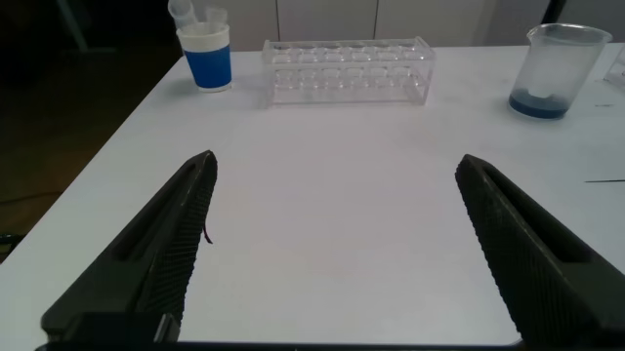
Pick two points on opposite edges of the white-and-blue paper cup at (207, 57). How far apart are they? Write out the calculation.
True size: about 6.5 cm
Edges: (187, 58), (230, 56)
Size in pixels = sqrt((230 - 187)^2 + (58 - 56)^2) = 43 px
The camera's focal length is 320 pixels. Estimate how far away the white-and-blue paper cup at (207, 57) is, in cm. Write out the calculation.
Distance = focal length * true size / size in pixels = 320 * 6.5 / 43 = 48.4 cm
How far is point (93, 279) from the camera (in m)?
0.067
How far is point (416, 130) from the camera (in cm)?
41.2
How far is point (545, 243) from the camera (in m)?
0.081
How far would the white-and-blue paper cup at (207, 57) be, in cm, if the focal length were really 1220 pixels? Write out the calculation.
Distance = focal length * true size / size in pixels = 1220 * 6.5 / 43 = 184.4 cm
